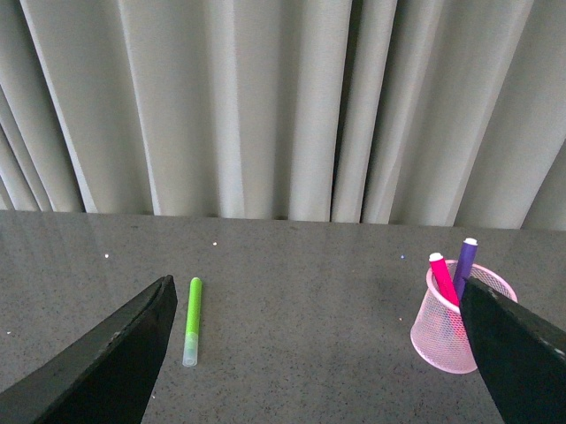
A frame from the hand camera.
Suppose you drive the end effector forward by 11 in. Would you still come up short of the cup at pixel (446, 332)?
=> no
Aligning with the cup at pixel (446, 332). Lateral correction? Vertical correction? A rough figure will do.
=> right: 7 in, down: 9 in
